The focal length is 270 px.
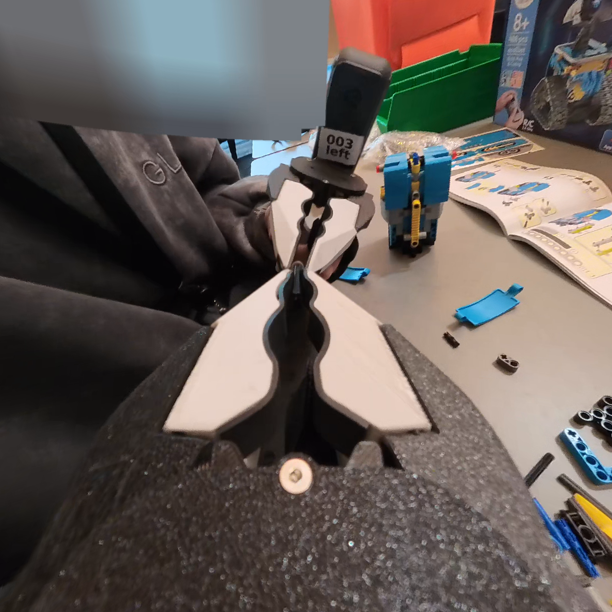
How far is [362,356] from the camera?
8.4 cm

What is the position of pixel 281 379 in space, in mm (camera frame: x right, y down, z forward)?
(-23, 68, 253)

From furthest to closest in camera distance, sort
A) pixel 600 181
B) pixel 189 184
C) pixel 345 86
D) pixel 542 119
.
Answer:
pixel 542 119 > pixel 600 181 > pixel 189 184 > pixel 345 86

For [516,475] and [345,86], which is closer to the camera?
[516,475]

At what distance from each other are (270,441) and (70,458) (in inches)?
4.84

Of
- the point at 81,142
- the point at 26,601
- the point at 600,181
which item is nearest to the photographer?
the point at 26,601

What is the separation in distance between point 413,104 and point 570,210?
373 mm

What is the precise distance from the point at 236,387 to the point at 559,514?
22.0 cm

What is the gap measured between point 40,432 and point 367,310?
27.6cm

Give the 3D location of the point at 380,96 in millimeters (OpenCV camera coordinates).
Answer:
(56, -160, 208)

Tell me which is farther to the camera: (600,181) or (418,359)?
(600,181)

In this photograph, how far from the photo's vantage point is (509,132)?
52.3 centimetres

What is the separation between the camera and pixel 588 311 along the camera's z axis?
251mm

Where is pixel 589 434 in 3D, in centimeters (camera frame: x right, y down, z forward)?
(19.1, 8.7, 19.2)

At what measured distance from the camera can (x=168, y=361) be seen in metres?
0.081

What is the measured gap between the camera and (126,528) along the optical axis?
0.147 feet

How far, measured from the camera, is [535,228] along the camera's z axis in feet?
1.068

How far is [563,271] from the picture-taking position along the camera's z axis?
28.6 cm

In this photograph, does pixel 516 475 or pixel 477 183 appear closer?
pixel 516 475

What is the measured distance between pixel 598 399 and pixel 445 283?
0.499 ft

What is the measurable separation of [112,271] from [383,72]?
250 millimetres

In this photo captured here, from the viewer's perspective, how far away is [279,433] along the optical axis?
0.219m

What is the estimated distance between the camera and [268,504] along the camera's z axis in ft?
0.159
